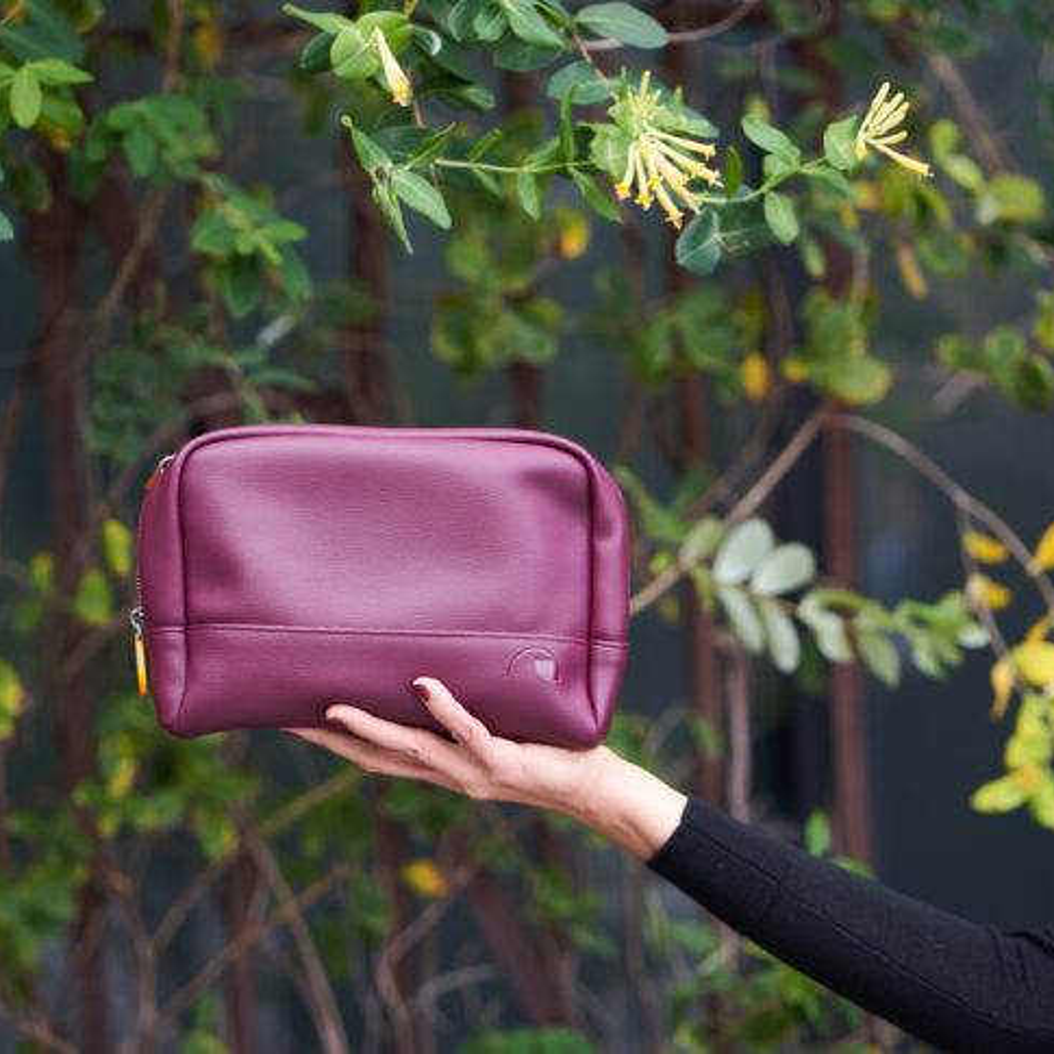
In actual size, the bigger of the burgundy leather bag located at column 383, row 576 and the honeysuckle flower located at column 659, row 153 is the burgundy leather bag.
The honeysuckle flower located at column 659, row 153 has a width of 49 millimeters.
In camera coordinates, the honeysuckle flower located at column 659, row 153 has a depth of 1015 millimeters.
